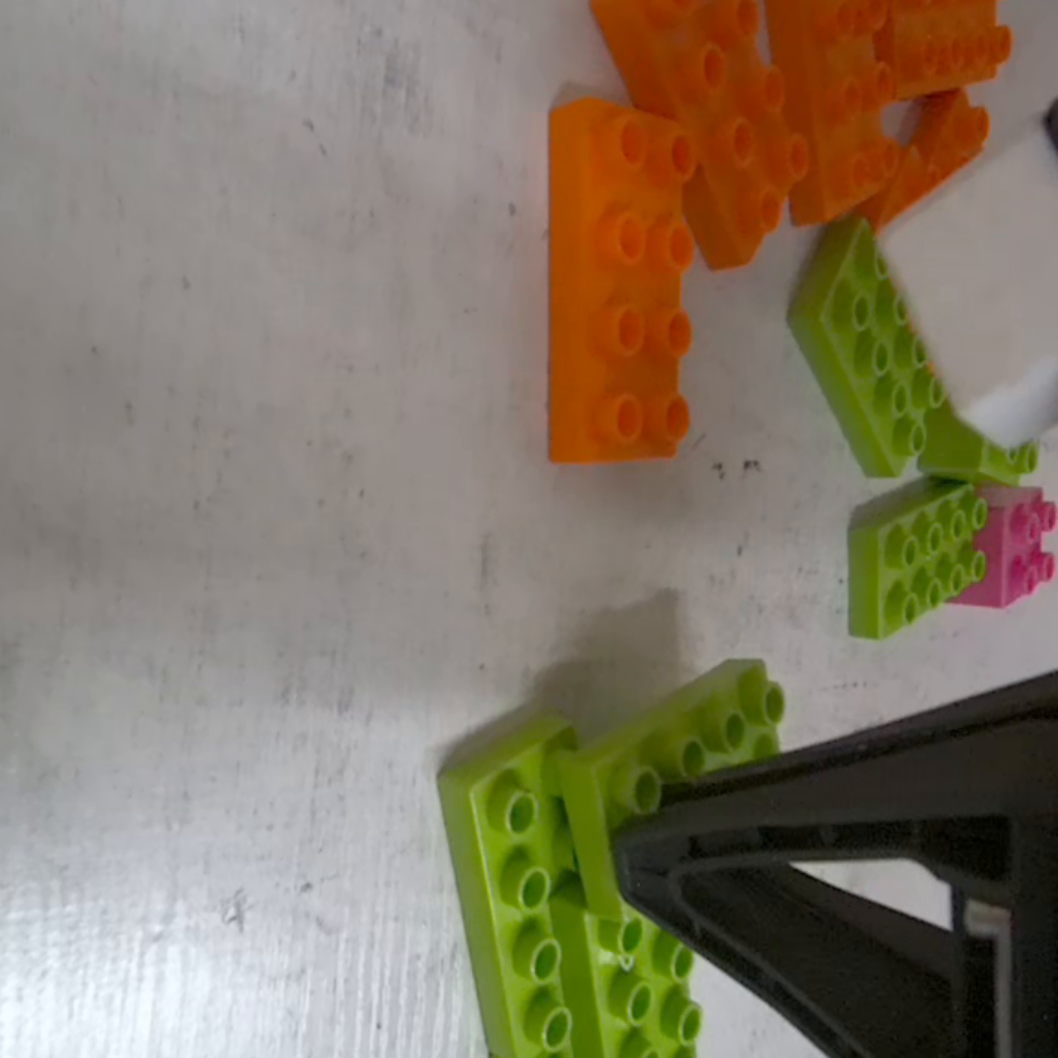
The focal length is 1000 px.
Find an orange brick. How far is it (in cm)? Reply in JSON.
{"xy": [674, 14], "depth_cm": 19.4}
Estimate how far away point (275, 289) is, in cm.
16.0
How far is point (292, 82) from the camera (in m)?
0.158
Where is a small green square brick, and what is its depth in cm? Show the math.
Location: (913, 562)
Endpoints: (915, 620), (918, 485)
Apparent size = sqrt((918 - 915)**2 + (620 - 485)**2) = 135 px
Actual size ~ 4.0 cm
Depth = focal length * actual size / apparent size = 1000 * 4.0 / 135 = 29.6 cm
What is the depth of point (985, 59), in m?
0.279
